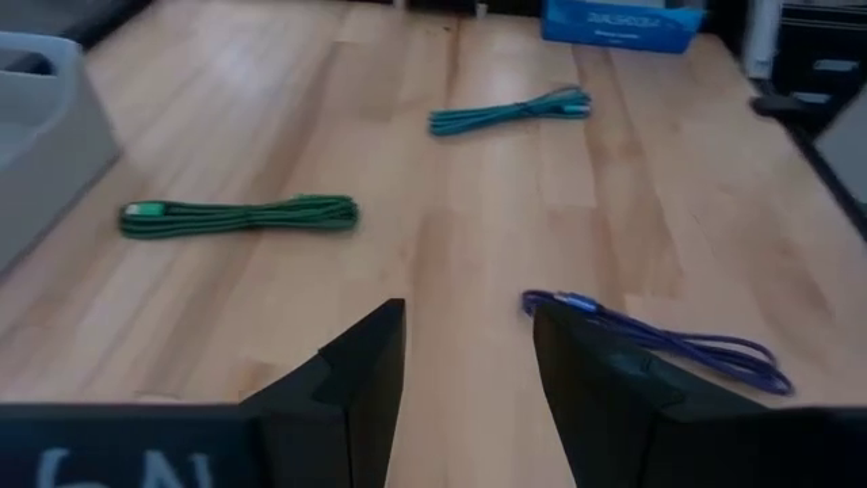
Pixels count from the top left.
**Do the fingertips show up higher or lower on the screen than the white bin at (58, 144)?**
lower

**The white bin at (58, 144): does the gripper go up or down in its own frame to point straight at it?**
up

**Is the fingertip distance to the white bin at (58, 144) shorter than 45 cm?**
yep

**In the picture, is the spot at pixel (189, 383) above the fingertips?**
nope

